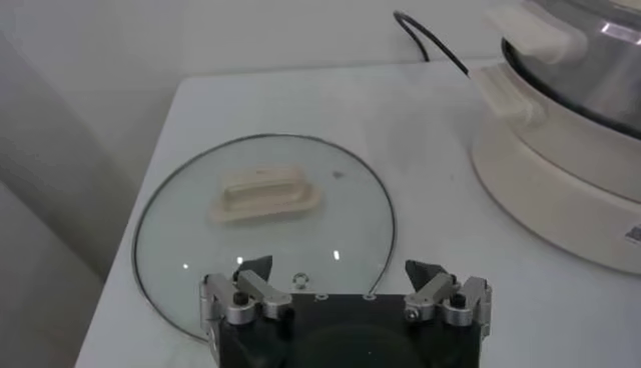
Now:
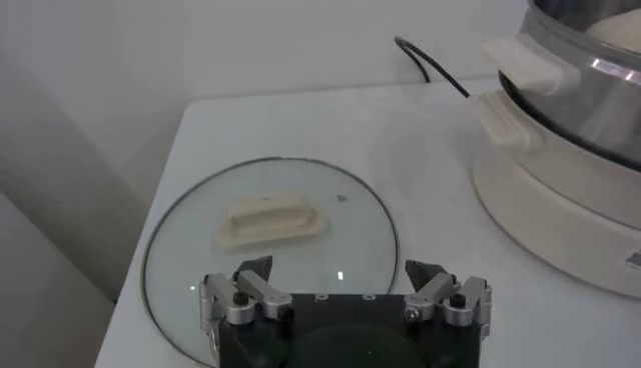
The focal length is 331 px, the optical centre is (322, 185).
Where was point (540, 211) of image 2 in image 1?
[540, 186]
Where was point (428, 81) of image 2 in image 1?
[427, 60]
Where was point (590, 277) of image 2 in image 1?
[588, 253]
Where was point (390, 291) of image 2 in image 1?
[385, 270]
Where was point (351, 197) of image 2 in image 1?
[347, 174]
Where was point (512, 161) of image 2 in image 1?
[513, 136]
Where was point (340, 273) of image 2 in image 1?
[336, 252]
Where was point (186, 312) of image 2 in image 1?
[179, 287]
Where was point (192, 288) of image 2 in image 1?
[185, 267]
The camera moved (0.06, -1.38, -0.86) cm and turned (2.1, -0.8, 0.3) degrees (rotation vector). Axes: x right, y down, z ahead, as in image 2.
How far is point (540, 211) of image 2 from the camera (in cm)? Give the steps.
Match in image 1: (540, 186)
Lens distortion: small
Corrected for the turn = (540, 186) rotated by (-2.1, 0.8, -0.3) degrees = (547, 197)
Parallax in y = 197 - 211 = -14 px
Pixels from centre = 197 - 185 = 12 px
Depth = (focal length * move down - pixels from centre * move ahead) / parallax = (331 * (-1.38) - 12 * (-0.86)) / (-14) = (-456.78 - (-10.32)) / (-14) = -446.46 / (-14) = 31.9 cm
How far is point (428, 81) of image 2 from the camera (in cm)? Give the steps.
Match in image 1: (427, 60)
Lens distortion: small
Corrected for the turn = (427, 60) rotated by (-2.1, 0.8, -0.3) degrees = (430, 73)
Parallax in y = 73 - 81 = -8 px, too small to triangulate
Depth by eye ≈ 63.1 cm
